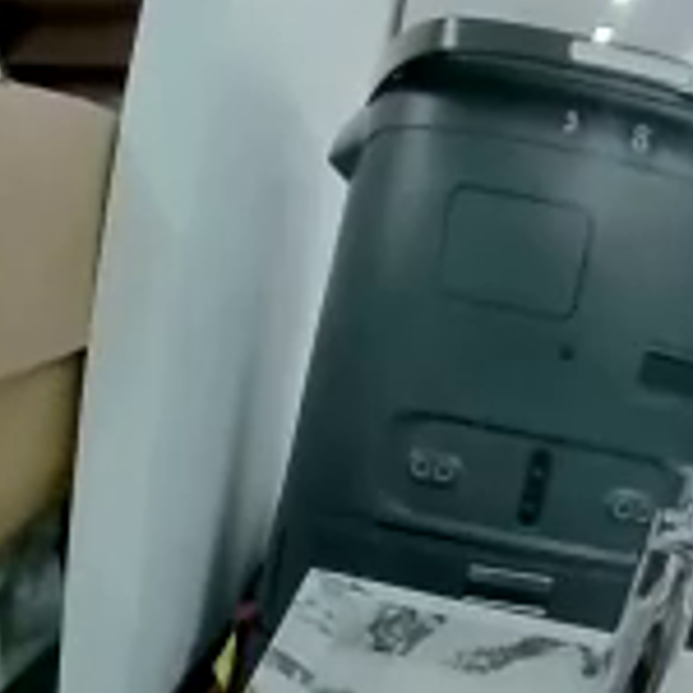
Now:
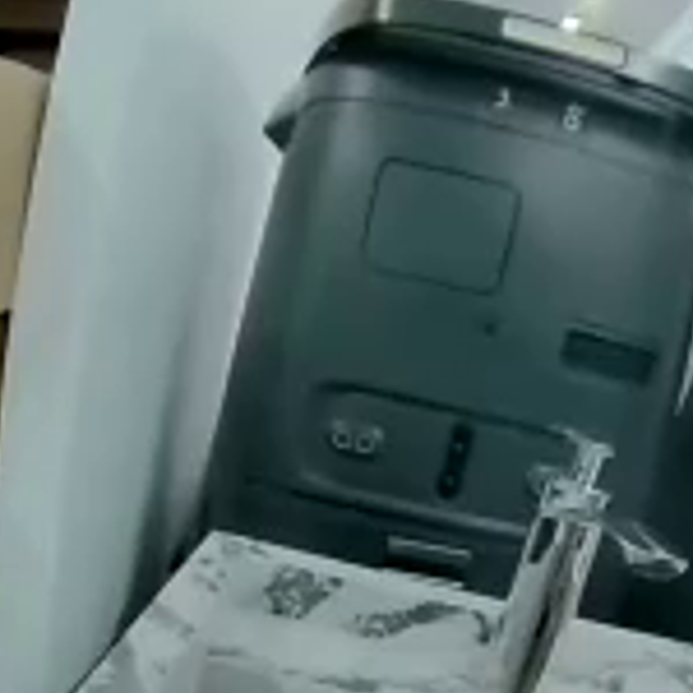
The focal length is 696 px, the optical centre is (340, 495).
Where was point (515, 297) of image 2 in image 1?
[591, 321]
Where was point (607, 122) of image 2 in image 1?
[675, 141]
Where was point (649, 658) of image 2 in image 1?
out of view
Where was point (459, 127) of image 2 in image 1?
[528, 151]
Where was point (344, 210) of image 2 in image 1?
[415, 238]
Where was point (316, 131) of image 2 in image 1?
[383, 160]
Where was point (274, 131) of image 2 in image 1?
[340, 160]
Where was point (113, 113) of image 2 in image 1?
[182, 146]
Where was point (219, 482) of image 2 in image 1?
[296, 513]
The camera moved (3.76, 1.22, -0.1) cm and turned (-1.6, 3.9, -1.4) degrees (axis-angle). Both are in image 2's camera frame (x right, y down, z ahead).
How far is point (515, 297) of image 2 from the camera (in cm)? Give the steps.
In image 1: (591, 321)
Lens distortion: too large to triangulate
Estimated depth ≈ 76.7 cm
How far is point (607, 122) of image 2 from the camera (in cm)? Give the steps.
In image 1: (675, 141)
Lens distortion: too large to triangulate
Estimated depth ≈ 71.9 cm
